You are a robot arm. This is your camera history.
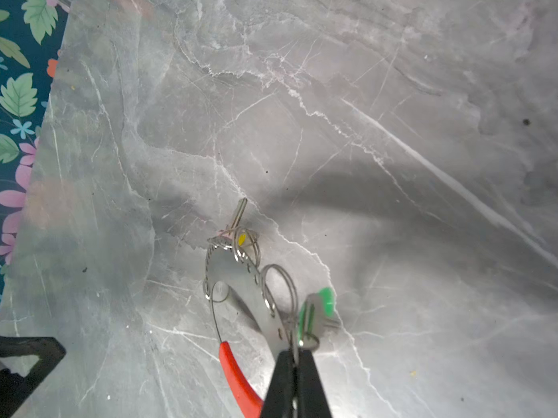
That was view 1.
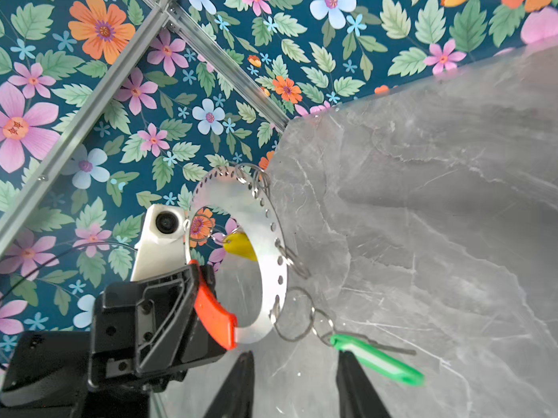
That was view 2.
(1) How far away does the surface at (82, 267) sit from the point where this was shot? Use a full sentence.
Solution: Along the camera's viewing axis, the surface at (82, 267) is 0.605 metres out.
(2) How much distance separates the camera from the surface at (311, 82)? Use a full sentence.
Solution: The estimated depth of the surface at (311, 82) from the camera is 0.641 metres.
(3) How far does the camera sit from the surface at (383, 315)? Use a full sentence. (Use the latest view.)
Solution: The distance from the camera to the surface at (383, 315) comes out to 0.322 metres.
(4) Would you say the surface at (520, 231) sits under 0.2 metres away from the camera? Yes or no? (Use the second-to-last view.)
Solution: Yes
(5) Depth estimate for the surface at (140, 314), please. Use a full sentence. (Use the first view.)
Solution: The surface at (140, 314) is at a depth of 0.284 metres.
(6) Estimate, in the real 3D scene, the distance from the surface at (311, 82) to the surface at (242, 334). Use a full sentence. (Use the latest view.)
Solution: From the surface at (311, 82) to the surface at (242, 334) it is 0.616 metres.
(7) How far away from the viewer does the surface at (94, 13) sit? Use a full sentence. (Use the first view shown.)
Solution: Along the camera's viewing axis, the surface at (94, 13) is 0.449 metres out.
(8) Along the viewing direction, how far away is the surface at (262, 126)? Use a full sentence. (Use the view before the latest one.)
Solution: The distance from the camera to the surface at (262, 126) is 0.229 metres.
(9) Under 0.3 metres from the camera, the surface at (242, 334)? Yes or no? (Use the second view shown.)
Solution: Yes
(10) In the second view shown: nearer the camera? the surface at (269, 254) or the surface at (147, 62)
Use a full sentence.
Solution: Comparing the surface at (269, 254) with the surface at (147, 62), the nearer to the camera is the surface at (269, 254).
